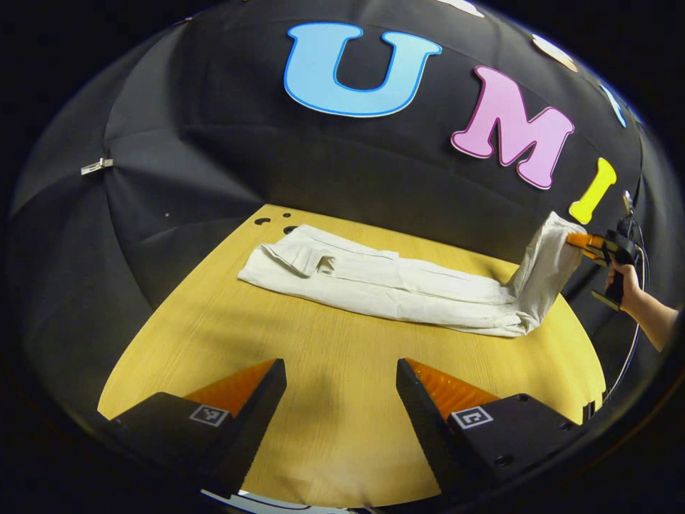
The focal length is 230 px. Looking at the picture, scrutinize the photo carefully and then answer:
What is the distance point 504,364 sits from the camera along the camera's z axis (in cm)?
30.4

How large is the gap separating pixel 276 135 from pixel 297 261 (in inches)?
13.74

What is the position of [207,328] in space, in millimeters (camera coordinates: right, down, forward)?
(-198, 118, 278)

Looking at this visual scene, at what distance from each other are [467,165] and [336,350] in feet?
1.750

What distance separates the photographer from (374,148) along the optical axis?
46.6cm

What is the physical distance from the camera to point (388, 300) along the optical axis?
1.347ft

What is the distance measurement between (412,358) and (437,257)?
378 millimetres

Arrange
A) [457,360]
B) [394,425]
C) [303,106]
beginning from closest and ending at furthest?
[394,425] < [457,360] < [303,106]

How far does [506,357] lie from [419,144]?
0.545m

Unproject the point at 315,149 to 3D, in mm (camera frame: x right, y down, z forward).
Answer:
(-64, -291, 488)

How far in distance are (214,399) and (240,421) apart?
2.5 centimetres

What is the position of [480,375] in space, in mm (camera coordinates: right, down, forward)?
(233, 226, 283)

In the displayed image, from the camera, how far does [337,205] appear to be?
0.624m

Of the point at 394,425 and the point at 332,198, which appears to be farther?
the point at 332,198

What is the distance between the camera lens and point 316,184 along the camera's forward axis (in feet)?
1.886

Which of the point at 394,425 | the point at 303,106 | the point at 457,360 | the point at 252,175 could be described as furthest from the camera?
the point at 252,175

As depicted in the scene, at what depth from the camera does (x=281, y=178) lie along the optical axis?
567 millimetres

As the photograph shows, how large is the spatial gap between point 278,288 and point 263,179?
14.94 inches

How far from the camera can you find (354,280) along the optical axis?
443 millimetres

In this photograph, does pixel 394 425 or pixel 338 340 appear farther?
pixel 338 340

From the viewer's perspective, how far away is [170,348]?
22.7cm

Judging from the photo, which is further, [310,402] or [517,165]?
[517,165]

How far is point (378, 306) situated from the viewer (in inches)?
15.34
